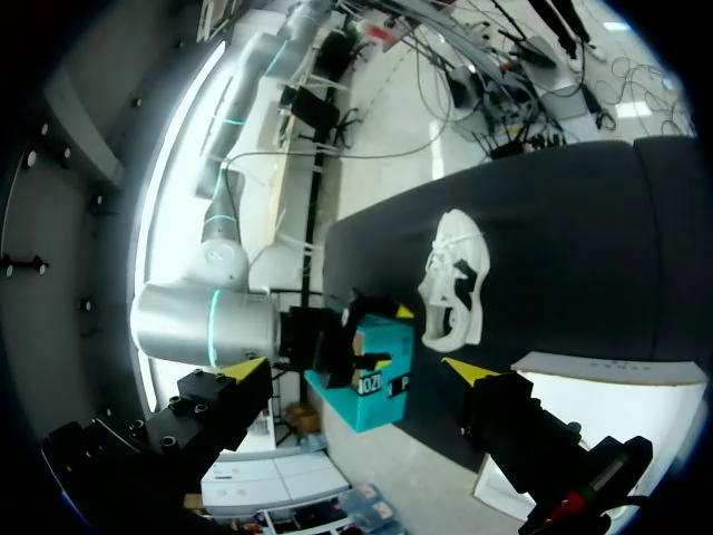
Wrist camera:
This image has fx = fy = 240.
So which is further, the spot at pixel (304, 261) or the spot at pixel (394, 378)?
spot at pixel (304, 261)
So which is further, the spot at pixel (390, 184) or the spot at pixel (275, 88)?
spot at pixel (275, 88)
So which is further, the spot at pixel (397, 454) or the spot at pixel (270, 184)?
spot at pixel (270, 184)
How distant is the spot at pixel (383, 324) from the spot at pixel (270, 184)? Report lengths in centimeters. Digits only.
313
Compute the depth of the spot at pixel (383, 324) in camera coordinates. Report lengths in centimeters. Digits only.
61
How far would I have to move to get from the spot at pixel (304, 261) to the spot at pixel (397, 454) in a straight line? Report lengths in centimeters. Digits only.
274
